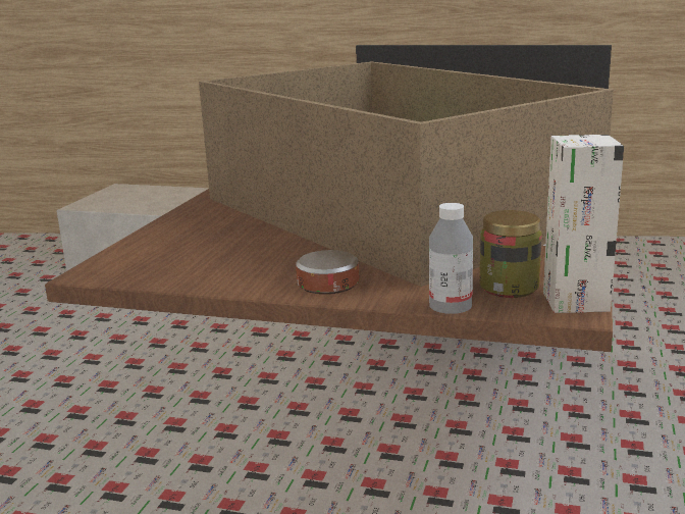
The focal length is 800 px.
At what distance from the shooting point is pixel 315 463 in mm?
2110

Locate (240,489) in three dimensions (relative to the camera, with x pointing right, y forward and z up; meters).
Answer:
(-0.256, 2.022, -0.581)

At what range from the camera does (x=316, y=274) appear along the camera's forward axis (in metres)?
1.055

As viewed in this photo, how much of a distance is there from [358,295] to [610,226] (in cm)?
33.1

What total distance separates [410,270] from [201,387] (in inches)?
62.32

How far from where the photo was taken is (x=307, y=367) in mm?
2619

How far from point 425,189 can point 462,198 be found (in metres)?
0.072

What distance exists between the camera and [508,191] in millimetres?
1135

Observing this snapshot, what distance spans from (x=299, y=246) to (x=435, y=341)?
158.7 cm

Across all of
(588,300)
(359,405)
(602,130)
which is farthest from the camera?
(359,405)

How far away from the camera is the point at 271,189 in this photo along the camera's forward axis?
1.340 m

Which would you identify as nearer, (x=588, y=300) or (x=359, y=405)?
(x=588, y=300)

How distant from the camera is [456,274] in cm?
97.3

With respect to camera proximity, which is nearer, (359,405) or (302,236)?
(302,236)

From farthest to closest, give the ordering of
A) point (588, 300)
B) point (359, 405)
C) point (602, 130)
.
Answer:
point (359, 405), point (602, 130), point (588, 300)

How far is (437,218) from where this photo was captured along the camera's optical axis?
1.064m

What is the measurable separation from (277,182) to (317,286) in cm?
31.3

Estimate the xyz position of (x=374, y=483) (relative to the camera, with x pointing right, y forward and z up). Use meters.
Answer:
(0.081, 2.014, -0.570)

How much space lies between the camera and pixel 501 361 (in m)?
2.600

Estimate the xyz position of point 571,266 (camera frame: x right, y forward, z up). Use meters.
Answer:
(0.276, 0.957, -0.012)

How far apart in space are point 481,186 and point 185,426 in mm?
1490

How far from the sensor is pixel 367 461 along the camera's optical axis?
2.107 meters
